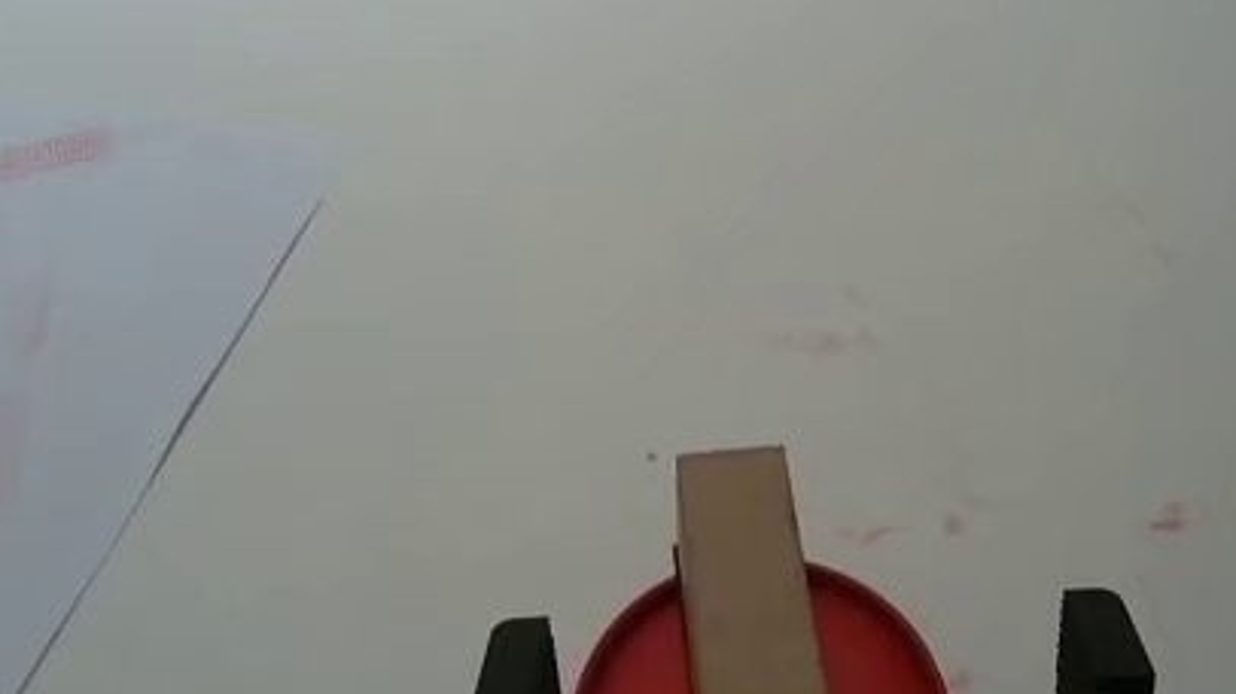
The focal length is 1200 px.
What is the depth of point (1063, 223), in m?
0.303
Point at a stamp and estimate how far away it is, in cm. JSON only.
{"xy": [744, 616], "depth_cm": 18.5}
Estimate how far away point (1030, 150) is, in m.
0.320
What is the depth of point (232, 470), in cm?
24.8
